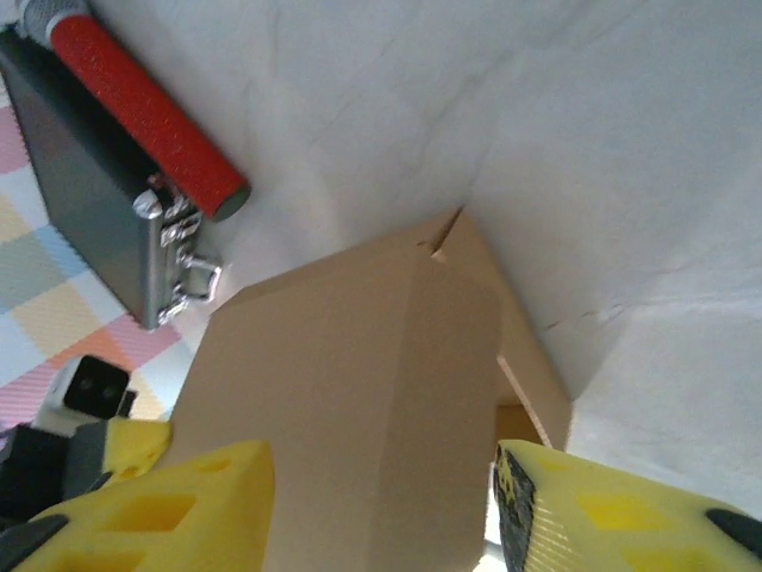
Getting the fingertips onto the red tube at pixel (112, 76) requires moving 20 centimetres left, 6 centimetres up and 32 centimetres forward.
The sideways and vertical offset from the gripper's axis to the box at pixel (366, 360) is 1 centimetre left and 3 centimetres down.
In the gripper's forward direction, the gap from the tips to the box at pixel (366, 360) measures 8 centimetres.
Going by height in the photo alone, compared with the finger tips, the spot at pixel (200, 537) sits lower.
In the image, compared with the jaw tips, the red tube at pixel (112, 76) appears higher.
